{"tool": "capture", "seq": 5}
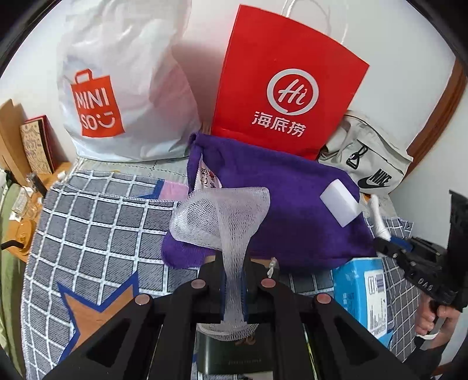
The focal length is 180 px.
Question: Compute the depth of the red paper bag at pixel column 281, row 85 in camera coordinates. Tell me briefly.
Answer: Close to 22 cm.

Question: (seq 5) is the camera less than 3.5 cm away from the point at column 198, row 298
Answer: No

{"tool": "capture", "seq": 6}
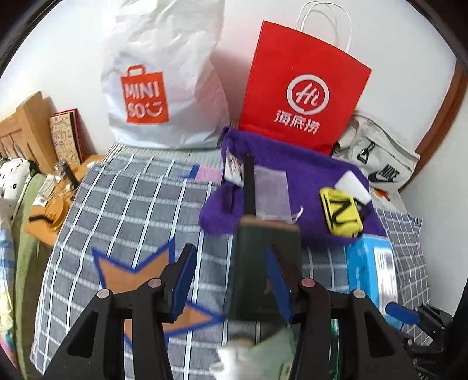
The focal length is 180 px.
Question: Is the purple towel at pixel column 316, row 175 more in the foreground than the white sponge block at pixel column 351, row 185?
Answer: No

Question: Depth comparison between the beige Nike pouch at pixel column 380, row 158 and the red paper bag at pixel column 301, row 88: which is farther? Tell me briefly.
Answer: the beige Nike pouch

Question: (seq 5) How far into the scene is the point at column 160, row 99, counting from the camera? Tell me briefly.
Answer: About 18 cm from the camera.

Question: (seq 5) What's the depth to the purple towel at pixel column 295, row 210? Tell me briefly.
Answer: Looks like 30 cm.

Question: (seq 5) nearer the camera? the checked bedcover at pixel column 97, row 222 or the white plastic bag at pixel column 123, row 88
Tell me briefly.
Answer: The white plastic bag is closer to the camera.

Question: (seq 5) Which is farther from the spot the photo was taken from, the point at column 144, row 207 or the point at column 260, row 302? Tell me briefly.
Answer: The point at column 144, row 207 is further away.

